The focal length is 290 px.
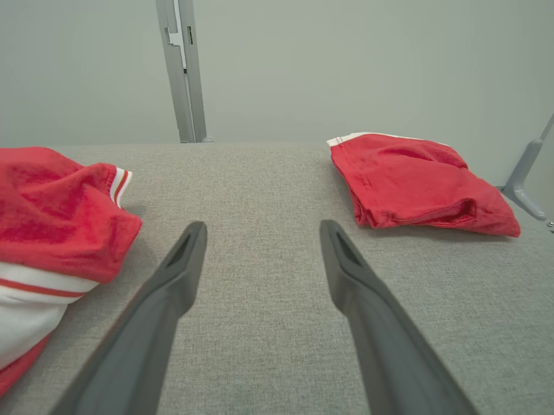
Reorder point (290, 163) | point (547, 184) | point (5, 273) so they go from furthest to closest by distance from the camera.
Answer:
point (547, 184), point (290, 163), point (5, 273)

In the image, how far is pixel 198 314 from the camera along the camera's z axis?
0.188m

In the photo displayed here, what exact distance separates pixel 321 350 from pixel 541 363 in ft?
0.467

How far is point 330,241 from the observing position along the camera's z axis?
9.6cm

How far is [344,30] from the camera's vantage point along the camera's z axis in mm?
655

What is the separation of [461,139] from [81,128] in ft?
3.462

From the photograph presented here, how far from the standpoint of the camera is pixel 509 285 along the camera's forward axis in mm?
234

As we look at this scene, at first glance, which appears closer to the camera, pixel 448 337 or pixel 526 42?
pixel 448 337

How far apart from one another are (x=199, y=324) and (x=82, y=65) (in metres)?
0.720

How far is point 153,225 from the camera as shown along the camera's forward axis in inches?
9.96

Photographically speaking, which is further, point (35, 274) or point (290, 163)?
point (290, 163)

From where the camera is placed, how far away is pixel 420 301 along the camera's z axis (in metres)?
0.214

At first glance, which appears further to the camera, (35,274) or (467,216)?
(467,216)

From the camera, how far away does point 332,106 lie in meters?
0.754

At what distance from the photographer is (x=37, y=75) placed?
24.04 inches

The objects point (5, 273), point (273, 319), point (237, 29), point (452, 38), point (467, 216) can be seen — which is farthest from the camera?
point (452, 38)

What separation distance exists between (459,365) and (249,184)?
23.5 cm

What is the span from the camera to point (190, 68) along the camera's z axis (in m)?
0.664

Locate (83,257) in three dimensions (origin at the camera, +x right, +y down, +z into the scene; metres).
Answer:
(-0.117, 0.030, 0.160)

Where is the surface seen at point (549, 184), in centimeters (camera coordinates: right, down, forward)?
(83.0, -7.0, 90.3)

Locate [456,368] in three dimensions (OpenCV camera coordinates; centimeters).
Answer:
(10.9, 9.8, 17.8)

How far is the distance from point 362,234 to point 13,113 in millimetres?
885

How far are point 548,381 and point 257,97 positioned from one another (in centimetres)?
70.2
